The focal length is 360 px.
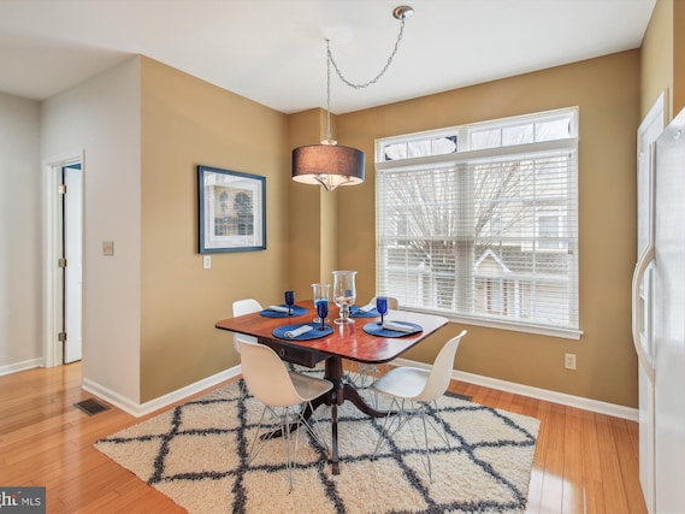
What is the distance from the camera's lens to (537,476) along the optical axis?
196cm

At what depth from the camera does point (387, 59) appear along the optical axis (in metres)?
2.75

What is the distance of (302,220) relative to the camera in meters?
3.91

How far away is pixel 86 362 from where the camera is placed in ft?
10.5

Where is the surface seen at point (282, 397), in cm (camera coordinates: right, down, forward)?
(-31, 73, 187)

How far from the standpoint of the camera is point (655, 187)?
1365 mm

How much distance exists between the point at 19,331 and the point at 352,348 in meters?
3.72

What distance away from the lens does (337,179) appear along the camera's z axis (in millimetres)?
2491

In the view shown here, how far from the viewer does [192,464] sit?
2084 mm

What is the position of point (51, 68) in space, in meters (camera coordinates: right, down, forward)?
(-2.34, -1.52, 2.92)

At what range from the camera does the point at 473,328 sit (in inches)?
125

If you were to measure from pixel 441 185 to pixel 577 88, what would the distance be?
1248 mm

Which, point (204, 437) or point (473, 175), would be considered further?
point (473, 175)

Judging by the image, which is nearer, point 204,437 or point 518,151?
point 204,437

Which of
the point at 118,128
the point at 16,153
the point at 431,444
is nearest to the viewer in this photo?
the point at 431,444

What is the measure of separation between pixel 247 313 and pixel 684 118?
8.83ft

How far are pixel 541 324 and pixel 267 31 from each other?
9.76 ft

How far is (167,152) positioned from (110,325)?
149cm

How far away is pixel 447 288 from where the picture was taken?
3.35 metres

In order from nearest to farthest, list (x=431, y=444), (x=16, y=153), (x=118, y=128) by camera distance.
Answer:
(x=431, y=444) < (x=118, y=128) < (x=16, y=153)

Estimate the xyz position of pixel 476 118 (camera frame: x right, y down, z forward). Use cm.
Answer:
(118, -122, 315)

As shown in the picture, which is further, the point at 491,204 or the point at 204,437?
the point at 491,204

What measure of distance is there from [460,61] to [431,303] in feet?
6.83
